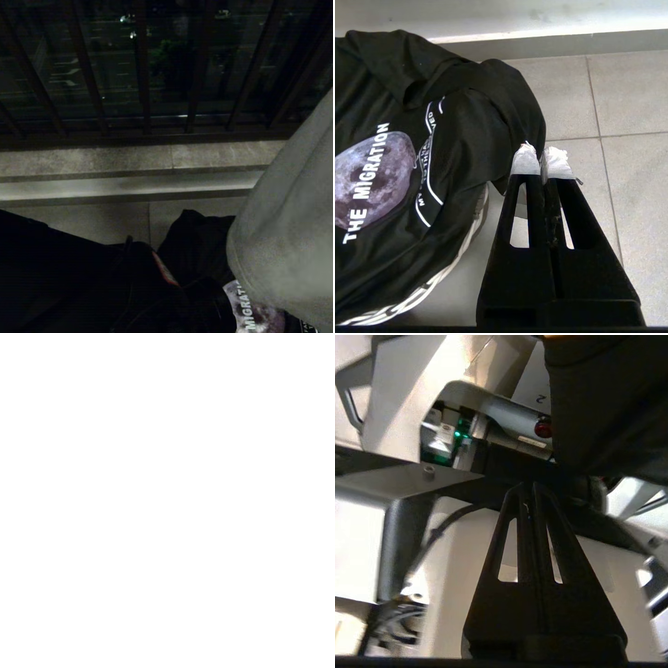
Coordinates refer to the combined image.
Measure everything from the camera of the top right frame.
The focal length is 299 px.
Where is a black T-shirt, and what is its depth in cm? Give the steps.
Location: (355, 152)
Edges: (380, 33), (380, 306)
Size in pixels = 306 - 33 = 273 px
Real size ≈ 31.2 cm
Distance = focal length × real size / size in pixels = 299 × 31.2 / 273 = 34.2 cm
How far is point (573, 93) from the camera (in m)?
0.731
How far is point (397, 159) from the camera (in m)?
0.344
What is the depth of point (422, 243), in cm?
30.0
